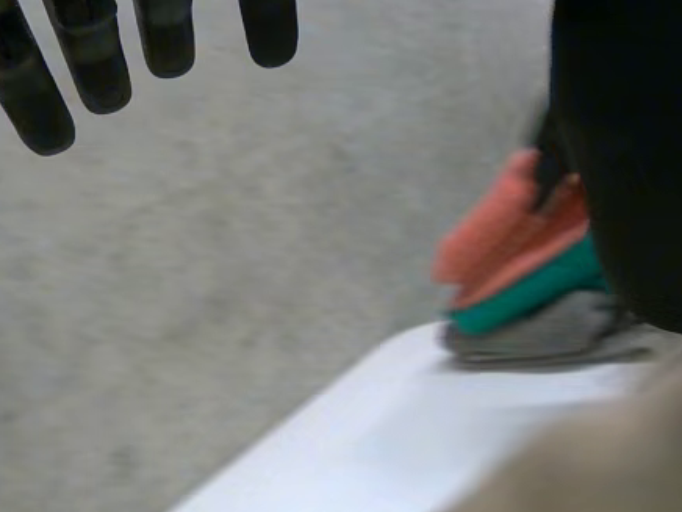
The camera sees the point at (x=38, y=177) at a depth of 24.1 in.
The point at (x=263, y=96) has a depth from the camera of 33.6 in.
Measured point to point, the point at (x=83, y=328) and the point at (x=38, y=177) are 6.4 in apart.
